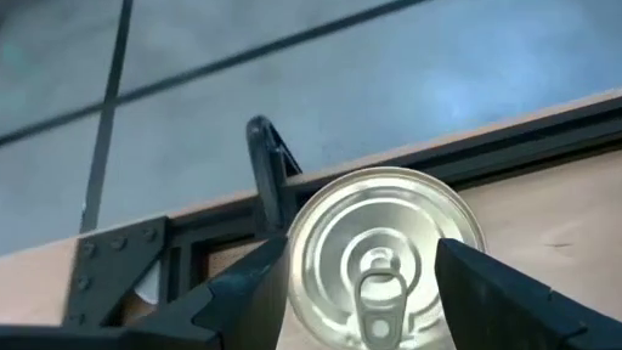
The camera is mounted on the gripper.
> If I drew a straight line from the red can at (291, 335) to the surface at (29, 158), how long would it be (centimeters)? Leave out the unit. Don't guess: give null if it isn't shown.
null
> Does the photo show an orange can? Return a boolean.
False
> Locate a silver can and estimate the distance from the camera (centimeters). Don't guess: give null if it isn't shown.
(382, 264), 15.9 centimeters
